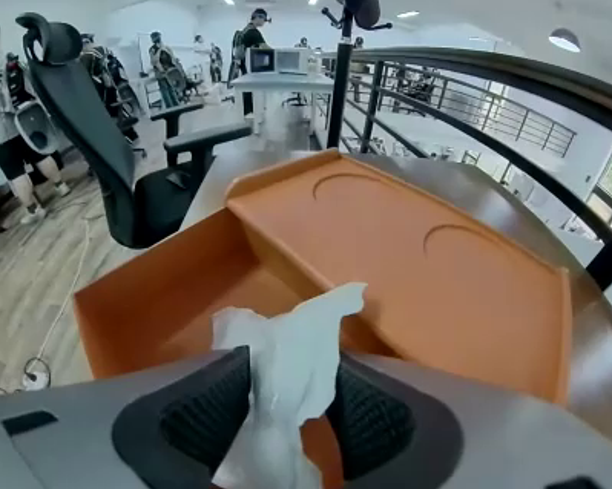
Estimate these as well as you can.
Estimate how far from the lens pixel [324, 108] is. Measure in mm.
Close to 2974 mm.

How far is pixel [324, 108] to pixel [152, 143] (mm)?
2385 mm

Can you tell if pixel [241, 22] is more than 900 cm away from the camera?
No

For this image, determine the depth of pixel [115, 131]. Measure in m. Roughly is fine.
It's roughly 0.70 m from the lens.

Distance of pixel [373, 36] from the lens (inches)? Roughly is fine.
I'd estimate 173 in.

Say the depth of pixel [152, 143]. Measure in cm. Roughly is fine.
I'd estimate 249 cm.

